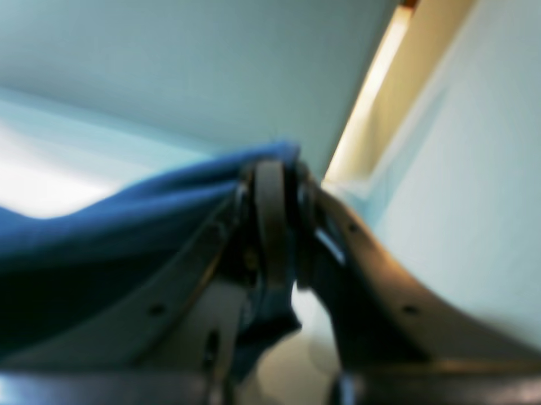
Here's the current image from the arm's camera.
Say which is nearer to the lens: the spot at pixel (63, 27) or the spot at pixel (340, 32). the spot at pixel (340, 32)
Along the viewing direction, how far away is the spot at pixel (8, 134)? approx. 20.6 in
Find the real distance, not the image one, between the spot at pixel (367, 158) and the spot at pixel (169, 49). approx. 15.4 in
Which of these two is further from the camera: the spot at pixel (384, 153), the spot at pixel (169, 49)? the spot at pixel (384, 153)
